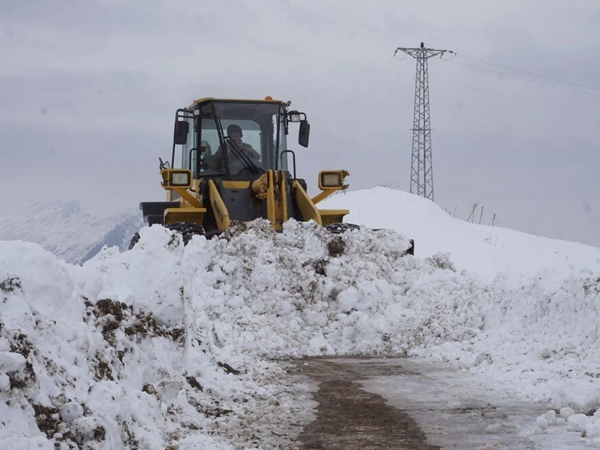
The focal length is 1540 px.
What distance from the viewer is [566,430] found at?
9855 mm

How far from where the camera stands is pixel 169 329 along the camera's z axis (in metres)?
11.5

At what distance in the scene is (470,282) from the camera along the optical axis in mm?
19172

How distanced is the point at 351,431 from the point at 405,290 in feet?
30.3

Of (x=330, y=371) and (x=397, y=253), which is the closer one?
(x=330, y=371)

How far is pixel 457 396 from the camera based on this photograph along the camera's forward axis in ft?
39.6

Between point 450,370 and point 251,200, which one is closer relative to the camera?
point 450,370

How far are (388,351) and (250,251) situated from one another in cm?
251

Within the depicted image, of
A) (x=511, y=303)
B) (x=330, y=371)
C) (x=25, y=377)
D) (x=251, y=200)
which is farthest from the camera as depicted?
(x=251, y=200)

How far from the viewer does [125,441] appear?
8.16m

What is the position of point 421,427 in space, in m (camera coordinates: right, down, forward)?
(0.79, 1.32, 10.07)

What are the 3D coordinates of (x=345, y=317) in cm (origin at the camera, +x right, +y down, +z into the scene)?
(53, 107, 1776)

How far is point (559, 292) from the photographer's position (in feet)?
50.6

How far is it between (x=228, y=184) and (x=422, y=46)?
27806 millimetres

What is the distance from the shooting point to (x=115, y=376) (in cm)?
917

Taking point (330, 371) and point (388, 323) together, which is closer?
point (330, 371)

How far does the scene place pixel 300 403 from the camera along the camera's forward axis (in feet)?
37.8

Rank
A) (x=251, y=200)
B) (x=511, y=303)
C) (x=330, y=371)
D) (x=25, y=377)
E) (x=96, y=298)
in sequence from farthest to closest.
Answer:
1. (x=251, y=200)
2. (x=511, y=303)
3. (x=330, y=371)
4. (x=96, y=298)
5. (x=25, y=377)

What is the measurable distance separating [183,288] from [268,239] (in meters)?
7.10

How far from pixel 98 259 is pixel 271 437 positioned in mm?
4776

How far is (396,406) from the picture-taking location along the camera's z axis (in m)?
11.4

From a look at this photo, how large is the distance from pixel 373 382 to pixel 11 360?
6504 millimetres

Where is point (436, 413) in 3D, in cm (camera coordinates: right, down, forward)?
(96, 133, 1090)
